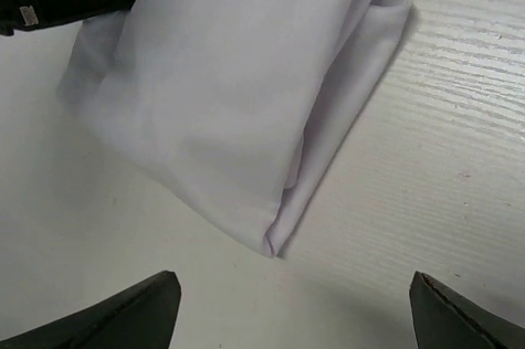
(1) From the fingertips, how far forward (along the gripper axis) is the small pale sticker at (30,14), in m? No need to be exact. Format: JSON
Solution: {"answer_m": 0.15}
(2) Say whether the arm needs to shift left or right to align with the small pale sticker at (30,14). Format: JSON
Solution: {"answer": "left"}
